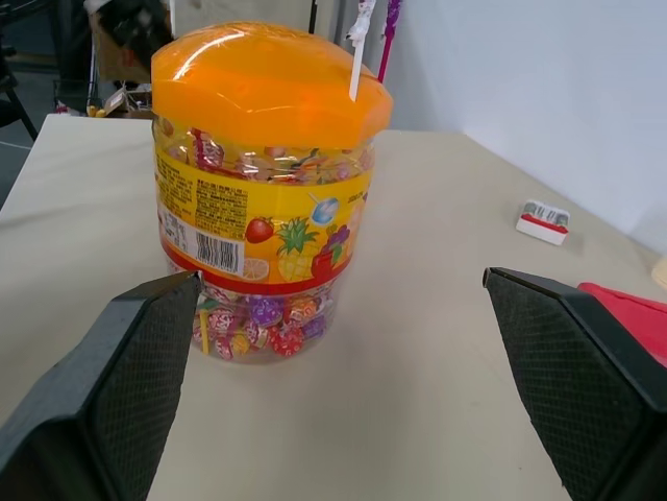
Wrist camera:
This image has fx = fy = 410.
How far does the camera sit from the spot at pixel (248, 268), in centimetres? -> 23.9 centimetres
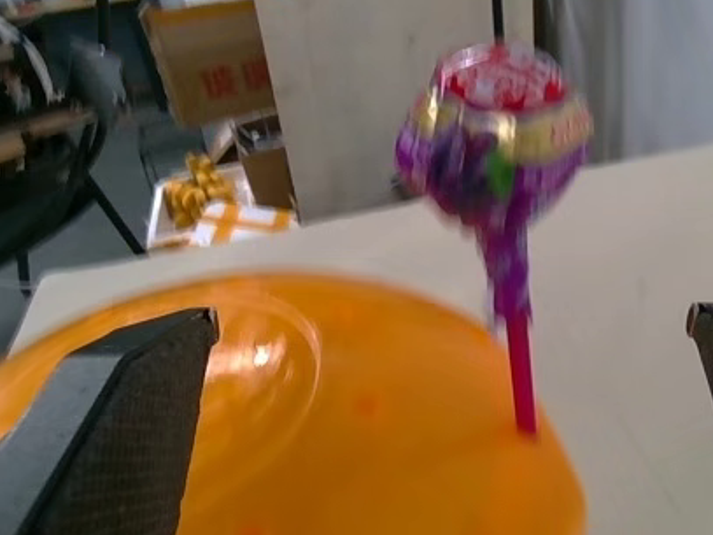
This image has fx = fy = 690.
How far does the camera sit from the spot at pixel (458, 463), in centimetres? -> 12.4 centimetres
